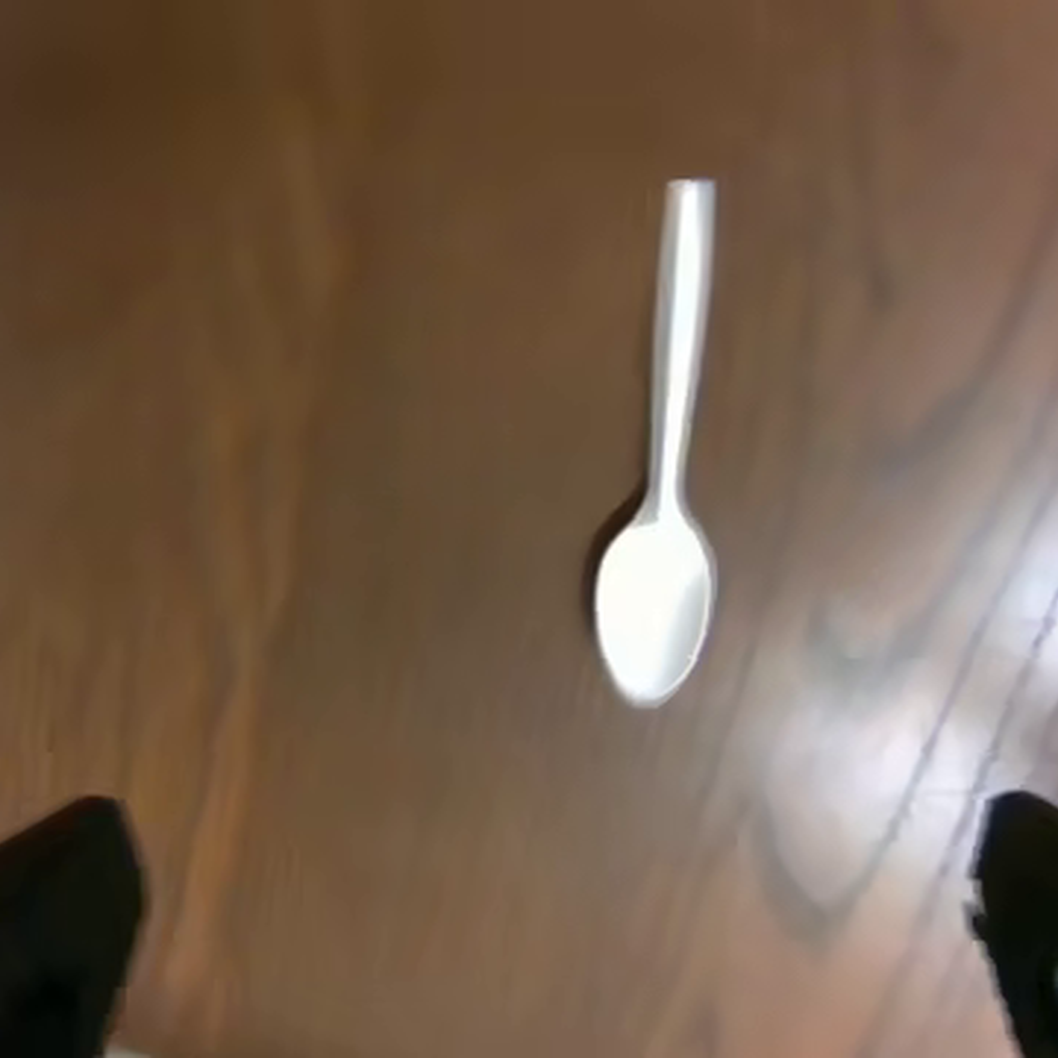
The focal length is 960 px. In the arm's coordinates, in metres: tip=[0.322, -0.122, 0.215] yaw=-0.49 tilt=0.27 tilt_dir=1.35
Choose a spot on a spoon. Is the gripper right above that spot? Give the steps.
Spoon: pixel (656, 559)
Spot straight below the gripper: (596, 515)
Offset right in the picture ≈ 0.020 m
Offset up in the picture ≈ -0.014 m
Picture right, in the arm's axes = (cos(yaw), sin(yaw)) = (cos(-0.49), sin(-0.49)) = (0.882, -0.471)
Picture up, in the arm's axes = (-sin(yaw), cos(yaw)) = (0.471, 0.882)
Move = offset right · picture right + offset up · picture up = 0.020 · (0.882, -0.471) + (-0.014) · (0.471, 0.882) = (0.011, -0.022) m
New position = tip + move = (0.322, -0.122) + (0.011, -0.022) = (0.333, -0.144) m
Length of the move = √(0.011² + (-0.022)²) = 0.025 m
Lined up (within 0.02 m)? 0.025 ≥ 0.02, so no
